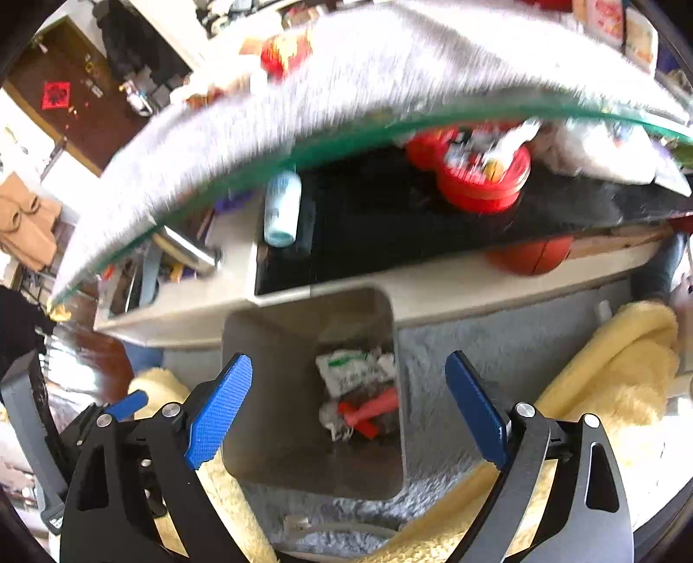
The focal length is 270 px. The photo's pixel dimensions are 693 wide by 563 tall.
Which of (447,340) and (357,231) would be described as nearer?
(357,231)

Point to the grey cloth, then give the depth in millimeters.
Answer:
(346,77), 123 millimeters

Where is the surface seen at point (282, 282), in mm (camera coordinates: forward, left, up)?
(303, 74, 3)

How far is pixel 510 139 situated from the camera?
196mm

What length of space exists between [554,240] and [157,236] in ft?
1.535

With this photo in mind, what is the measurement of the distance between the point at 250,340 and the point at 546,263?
39.0cm

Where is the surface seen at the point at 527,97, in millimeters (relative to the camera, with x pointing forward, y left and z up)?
(78, -83, 86)

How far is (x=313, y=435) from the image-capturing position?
0.388 m

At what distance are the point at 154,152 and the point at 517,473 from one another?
374 mm

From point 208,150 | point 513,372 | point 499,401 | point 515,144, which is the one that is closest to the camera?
point 499,401

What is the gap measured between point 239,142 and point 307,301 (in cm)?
16.8

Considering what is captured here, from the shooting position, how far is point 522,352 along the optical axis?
1.183 ft

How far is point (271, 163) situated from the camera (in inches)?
4.57

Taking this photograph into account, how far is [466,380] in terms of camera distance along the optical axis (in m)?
0.088

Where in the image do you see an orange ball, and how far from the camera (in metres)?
[535, 258], 0.268 metres

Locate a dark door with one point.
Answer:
(64, 99)

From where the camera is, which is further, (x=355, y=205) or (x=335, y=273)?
(x=355, y=205)

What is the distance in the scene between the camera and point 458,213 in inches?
10.23

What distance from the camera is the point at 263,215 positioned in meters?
0.354

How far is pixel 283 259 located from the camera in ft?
1.029
